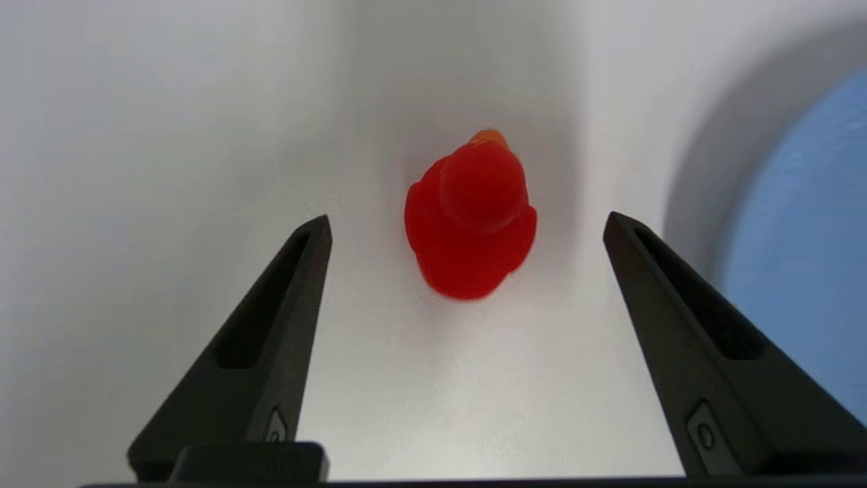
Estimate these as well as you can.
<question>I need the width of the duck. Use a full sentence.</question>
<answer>Side to side, the width of the duck is about 4.6 cm.</answer>
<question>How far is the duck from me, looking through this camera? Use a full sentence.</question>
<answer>The duck sits 13.0 cm from the camera.</answer>
